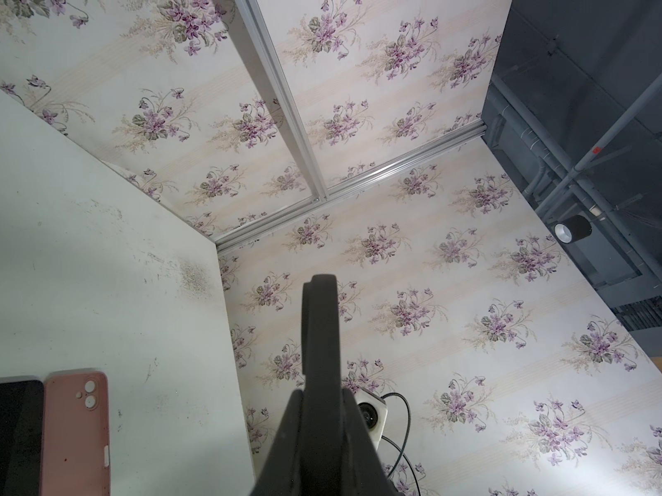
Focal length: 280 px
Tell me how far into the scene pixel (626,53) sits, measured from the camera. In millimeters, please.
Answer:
Depth: 2207 mm.
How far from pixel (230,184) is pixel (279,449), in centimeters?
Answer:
They're about 79.3 cm apart.
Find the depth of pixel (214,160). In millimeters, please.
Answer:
The depth is 696 mm.
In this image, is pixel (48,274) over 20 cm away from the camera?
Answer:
yes
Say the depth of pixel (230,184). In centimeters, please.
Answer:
The depth is 77.9 cm.
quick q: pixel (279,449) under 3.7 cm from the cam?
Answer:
no
